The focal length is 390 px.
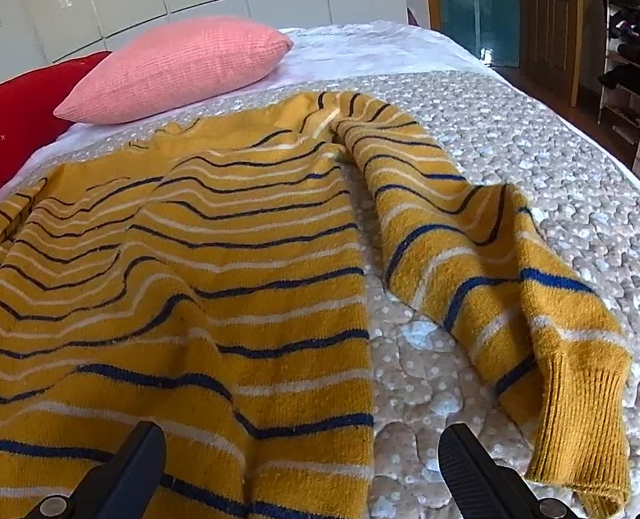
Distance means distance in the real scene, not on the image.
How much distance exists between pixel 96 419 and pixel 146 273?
92mm

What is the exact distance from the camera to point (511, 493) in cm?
6.8

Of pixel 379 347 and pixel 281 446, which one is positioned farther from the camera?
pixel 379 347

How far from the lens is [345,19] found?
6.260ft

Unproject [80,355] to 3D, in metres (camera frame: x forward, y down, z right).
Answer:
(0.165, 0.044, -0.121)

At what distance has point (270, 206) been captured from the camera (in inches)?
11.08

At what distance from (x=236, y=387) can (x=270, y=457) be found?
0.04 metres

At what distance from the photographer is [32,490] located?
4.02 inches

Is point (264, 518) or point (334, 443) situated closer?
point (264, 518)

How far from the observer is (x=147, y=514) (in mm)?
109

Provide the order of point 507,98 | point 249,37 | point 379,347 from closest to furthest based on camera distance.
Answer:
point 379,347, point 507,98, point 249,37

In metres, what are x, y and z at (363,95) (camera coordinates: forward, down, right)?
(0.394, -0.178, 0.047)

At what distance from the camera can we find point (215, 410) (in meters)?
0.13

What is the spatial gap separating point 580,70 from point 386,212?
2.67 metres

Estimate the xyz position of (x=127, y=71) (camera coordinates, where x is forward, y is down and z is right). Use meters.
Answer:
(0.550, -0.333, -0.316)

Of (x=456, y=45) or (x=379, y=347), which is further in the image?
(x=456, y=45)

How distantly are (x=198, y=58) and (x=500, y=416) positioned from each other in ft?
2.08

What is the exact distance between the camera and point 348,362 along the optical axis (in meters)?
0.17

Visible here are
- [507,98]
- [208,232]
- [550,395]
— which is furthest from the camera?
[507,98]

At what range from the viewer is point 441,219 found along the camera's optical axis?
0.21 meters

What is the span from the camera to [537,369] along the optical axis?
0.13 m

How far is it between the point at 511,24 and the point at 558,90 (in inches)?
35.49

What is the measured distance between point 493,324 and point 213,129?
0.39m
